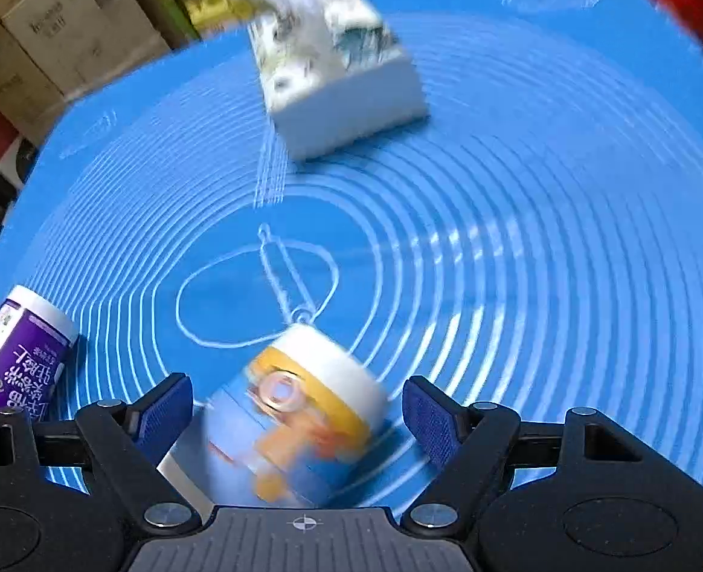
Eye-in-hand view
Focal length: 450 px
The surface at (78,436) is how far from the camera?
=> 0.078 m.
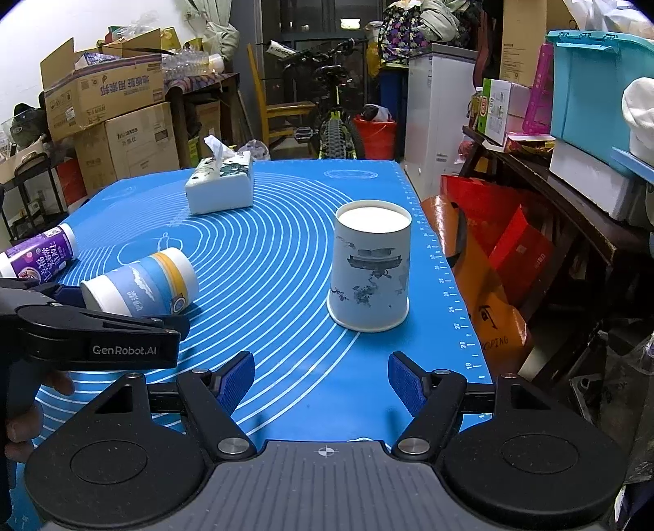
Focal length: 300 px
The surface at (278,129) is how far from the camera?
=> 1.981 m.
